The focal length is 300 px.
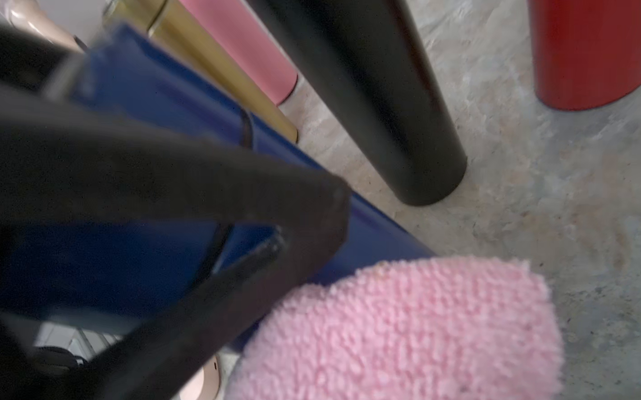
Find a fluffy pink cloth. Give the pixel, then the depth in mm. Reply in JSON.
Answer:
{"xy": [392, 373], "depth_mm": 56}

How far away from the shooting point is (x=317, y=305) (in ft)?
0.218

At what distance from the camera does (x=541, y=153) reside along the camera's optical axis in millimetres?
227

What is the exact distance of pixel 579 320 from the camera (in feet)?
0.556

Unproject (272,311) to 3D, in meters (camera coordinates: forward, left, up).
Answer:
(0.068, 0.011, -0.025)

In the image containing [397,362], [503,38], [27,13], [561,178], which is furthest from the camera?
[27,13]

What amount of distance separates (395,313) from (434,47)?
1.132 feet

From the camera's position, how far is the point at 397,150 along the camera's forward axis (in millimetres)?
215

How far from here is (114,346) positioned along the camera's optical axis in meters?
0.059

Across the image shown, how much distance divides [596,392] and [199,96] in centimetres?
22.5

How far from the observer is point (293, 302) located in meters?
0.067

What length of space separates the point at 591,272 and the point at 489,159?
0.333 ft

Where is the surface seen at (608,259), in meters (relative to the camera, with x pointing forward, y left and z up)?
(0.176, -0.167, -0.033)

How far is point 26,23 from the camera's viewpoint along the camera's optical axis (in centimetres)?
47.6

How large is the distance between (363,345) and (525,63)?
0.295 m

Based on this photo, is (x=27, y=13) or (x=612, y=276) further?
(x=27, y=13)

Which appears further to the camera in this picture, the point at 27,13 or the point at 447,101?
the point at 27,13

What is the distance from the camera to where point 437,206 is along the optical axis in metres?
0.255
